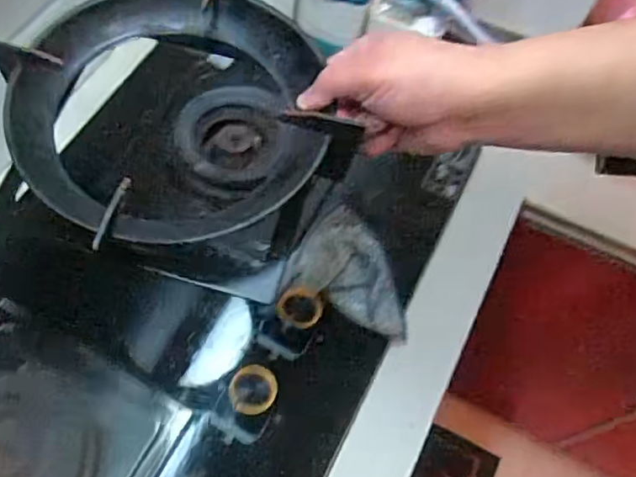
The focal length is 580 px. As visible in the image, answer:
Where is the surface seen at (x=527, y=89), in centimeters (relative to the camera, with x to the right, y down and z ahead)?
(12.5, -9.0, 40.2)

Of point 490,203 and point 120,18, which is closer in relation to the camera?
point 120,18

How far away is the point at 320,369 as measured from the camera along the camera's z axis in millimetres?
580

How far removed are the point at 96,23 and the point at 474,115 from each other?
300 millimetres

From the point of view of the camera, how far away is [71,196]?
0.383 m

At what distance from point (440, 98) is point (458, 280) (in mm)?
337

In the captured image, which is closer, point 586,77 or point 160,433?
point 586,77

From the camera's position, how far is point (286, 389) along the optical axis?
0.565m

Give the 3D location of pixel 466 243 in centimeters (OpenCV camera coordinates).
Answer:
(16.6, 0.9, 72.0)

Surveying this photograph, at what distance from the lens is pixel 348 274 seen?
0.627 m

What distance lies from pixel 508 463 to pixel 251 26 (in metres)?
1.196

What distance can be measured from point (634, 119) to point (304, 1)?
495mm

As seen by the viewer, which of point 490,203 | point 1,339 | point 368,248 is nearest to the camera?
point 1,339

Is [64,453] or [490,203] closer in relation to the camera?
[64,453]

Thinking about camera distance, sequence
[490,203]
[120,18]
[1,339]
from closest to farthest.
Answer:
[120,18] < [1,339] < [490,203]

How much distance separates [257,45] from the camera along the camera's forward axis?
0.487m

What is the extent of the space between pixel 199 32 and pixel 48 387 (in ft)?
1.141

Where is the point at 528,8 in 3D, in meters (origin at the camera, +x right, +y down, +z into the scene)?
(0.244, -0.274, 0.791)

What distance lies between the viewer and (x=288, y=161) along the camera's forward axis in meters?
0.428

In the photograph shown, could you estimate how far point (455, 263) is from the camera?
712 mm

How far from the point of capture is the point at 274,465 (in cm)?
53.3

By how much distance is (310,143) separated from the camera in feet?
1.376

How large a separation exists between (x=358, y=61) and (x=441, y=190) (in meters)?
0.324
